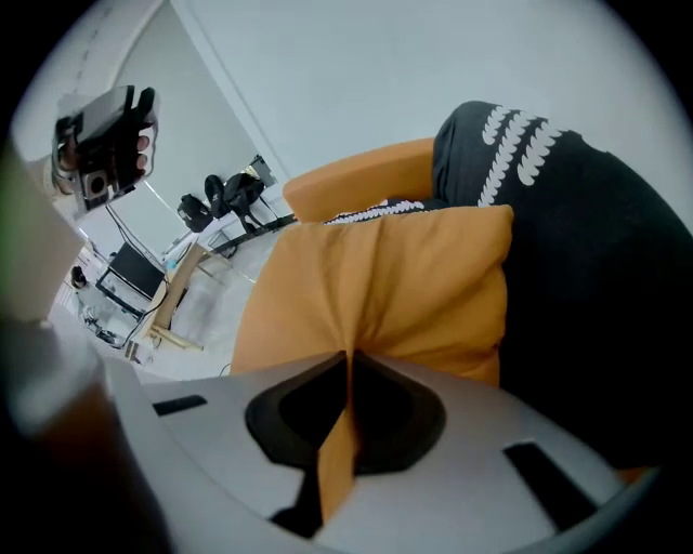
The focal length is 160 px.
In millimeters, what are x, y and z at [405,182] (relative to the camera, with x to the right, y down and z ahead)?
(183, -299, 482)

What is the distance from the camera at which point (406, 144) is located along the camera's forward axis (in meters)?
0.42

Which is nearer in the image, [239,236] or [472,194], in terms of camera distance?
[472,194]

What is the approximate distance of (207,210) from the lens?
4.554ft

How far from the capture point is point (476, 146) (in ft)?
0.82

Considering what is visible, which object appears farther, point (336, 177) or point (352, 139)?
point (352, 139)

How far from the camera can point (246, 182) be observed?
1.12m

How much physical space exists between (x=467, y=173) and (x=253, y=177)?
1506mm

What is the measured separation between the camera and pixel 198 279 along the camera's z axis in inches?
64.81

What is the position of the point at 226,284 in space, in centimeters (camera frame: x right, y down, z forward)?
(-115.8, 10.2, 132.8)

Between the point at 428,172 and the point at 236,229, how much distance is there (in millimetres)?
1777

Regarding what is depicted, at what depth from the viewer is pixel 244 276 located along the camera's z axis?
1.28m

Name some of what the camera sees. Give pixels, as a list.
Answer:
- backrest [606,291]
- orange cover [349,395]

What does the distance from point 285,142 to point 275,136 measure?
0.260ft

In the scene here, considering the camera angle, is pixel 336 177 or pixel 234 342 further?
pixel 234 342

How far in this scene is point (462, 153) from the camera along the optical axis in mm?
305

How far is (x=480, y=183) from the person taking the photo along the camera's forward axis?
0.27 meters

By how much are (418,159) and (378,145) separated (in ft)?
2.21
